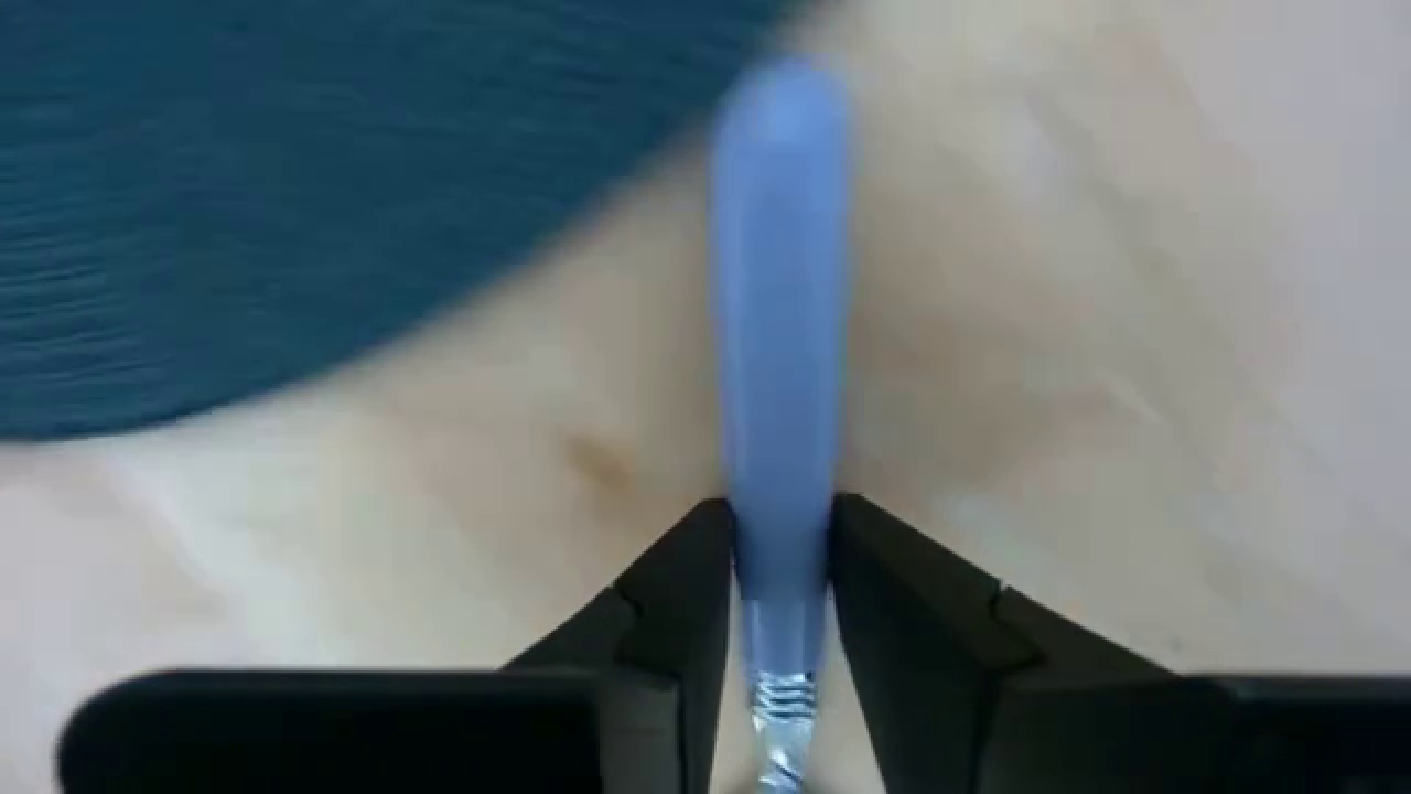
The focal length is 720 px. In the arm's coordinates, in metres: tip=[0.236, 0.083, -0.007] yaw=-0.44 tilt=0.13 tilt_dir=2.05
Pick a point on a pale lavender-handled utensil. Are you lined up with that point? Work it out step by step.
Pale lavender-handled utensil: pixel (777, 331)
Where the gripper would land: (776, 522)
Error right in the image ≈ -0.001 m
Error up in the image ≈ 0.030 m
Image right, in the arm's axes = (cos(yaw), sin(yaw)) = (cos(-0.44), sin(-0.44)) = (0.905, -0.426)
Image up, in the arm's axes = (-sin(yaw), cos(yaw)) = (0.426, 0.905)
Move = error right · image right + error up · image up = -0.001 · (0.905, -0.426) + 0.030 · (0.426, 0.905) = (0.012, 0.028) m
Target = tip + move = (0.236, 0.083) + (0.012, 0.028) = (0.248, 0.111) m
Distance to move = √(0.012² + 0.028²) = 0.030 m
Lined up (within 0.02 m)? 0.030 ≥ 0.02, so no
